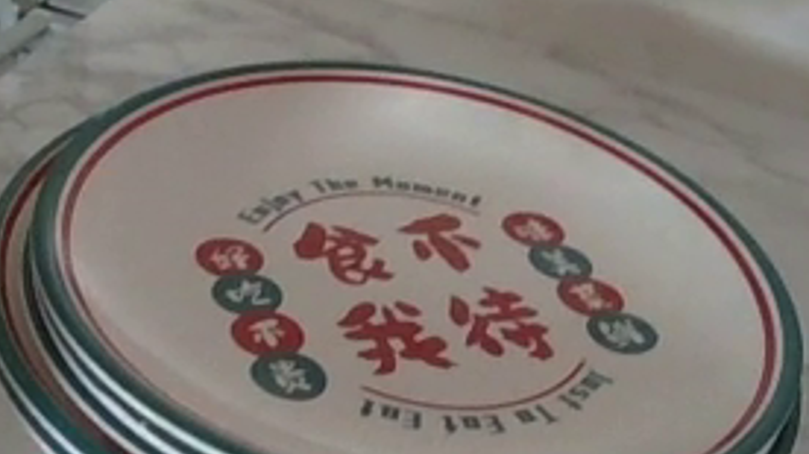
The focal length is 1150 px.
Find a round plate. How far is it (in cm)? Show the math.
Position in the image: (411, 294)
Opposite edges: (40, 210), (794, 382)
Size in pixels = √((794 − 40)² + (382 − 210)²) = 773 px
Real size ≈ 17.8 cm
Depth = focal length × real size ÷ size in pixels = 1150 × 17.8 ÷ 773 = 26.5 cm
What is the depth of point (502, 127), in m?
0.335
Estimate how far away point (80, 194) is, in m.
0.283
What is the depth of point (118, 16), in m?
0.458
